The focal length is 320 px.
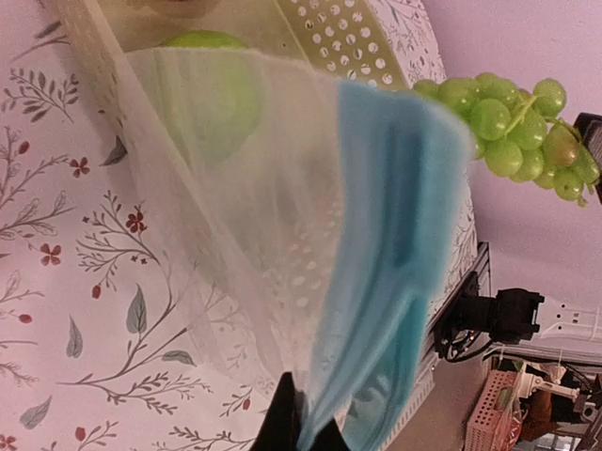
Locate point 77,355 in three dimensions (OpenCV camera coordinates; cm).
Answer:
(-13.4, 8.2, 15.2)

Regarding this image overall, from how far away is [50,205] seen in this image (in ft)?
0.482

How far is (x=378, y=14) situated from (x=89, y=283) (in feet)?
1.508

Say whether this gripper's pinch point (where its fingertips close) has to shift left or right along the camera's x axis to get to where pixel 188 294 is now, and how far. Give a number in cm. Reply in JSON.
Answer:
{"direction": "left", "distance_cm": 7.5}

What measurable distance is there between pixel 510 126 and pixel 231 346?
0.227 m

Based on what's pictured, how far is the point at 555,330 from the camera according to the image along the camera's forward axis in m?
0.354

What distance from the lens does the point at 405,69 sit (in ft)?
1.362

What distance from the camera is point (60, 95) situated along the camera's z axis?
5.82 inches

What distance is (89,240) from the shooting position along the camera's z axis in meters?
0.163

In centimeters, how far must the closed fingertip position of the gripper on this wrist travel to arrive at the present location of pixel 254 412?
18.1

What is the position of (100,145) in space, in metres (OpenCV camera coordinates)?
(-0.121, -0.047, 0.167)

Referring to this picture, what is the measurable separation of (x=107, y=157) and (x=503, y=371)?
0.965 m

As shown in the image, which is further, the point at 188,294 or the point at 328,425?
the point at 188,294

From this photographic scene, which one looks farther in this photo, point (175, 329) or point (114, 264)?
point (175, 329)

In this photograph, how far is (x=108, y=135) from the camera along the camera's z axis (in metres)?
0.171

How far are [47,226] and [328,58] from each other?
0.260 metres

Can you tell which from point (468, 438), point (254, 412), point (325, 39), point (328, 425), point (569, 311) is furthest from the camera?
point (468, 438)

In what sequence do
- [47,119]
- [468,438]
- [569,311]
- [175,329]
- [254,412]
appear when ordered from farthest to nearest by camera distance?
1. [468,438]
2. [569,311]
3. [254,412]
4. [175,329]
5. [47,119]

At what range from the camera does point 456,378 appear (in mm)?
533

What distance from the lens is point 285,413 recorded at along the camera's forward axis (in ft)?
0.225

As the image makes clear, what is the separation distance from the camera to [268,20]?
0.824 feet

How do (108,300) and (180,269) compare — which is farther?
(180,269)

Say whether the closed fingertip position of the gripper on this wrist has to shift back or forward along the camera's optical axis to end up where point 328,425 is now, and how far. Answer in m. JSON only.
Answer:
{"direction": "back", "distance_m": 0.030}

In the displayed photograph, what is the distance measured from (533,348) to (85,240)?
34.77 inches

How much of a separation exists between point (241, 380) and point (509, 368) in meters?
0.846

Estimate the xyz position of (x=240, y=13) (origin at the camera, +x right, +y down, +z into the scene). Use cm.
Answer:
(-4.9, -17.7, 23.2)

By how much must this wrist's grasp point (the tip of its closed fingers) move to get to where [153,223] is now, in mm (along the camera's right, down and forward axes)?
(-92, -51, 97)
